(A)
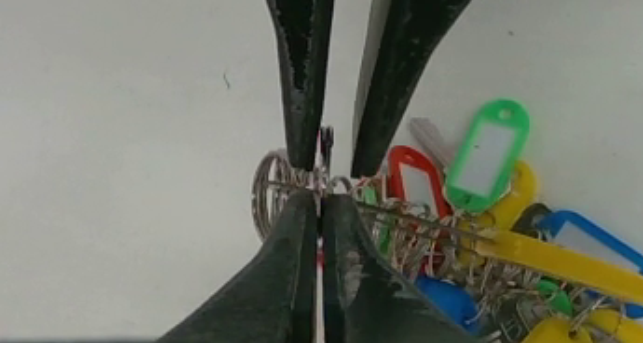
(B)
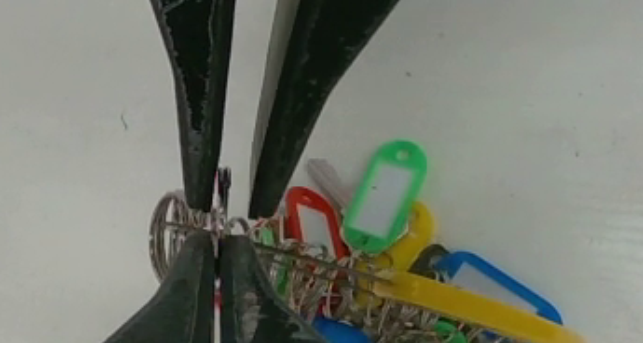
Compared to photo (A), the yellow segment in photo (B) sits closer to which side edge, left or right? Left
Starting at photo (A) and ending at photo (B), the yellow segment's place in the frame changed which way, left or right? Left
